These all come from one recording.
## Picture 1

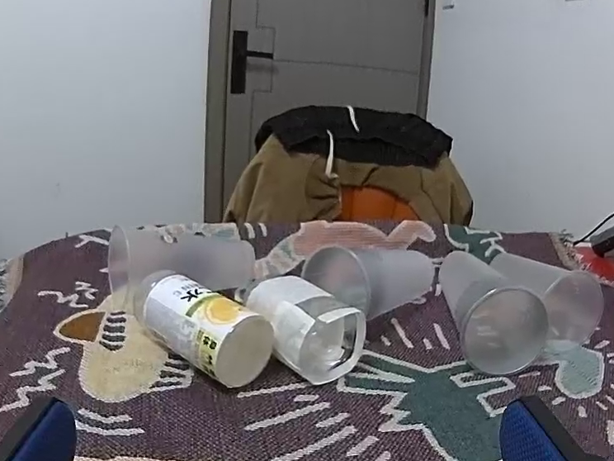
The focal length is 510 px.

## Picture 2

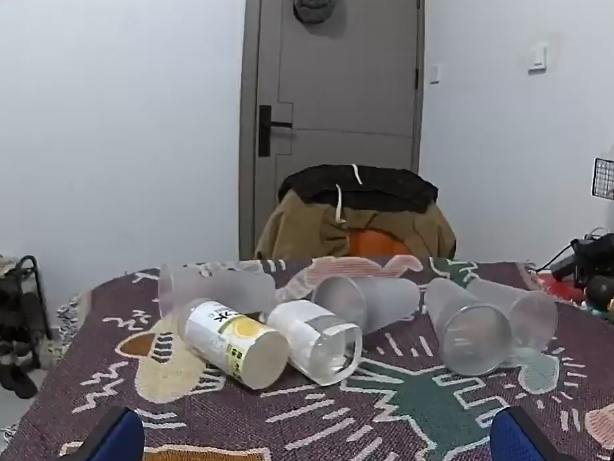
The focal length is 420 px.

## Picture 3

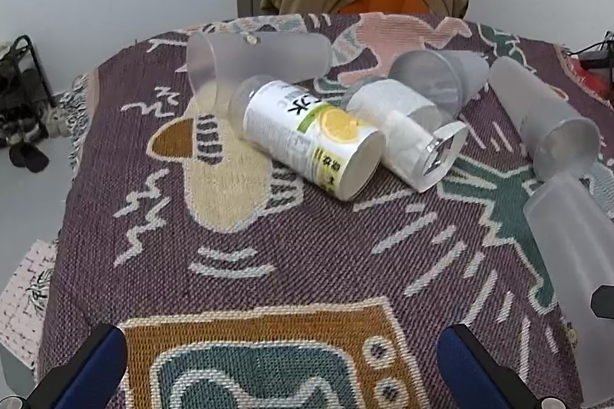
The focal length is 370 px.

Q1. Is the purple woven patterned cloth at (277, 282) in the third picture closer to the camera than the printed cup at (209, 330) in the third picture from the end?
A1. Yes

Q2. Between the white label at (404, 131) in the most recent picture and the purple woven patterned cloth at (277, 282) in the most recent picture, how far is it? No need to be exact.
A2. About 15 cm

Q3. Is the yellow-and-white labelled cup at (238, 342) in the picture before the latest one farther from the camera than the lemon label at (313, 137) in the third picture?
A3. Yes

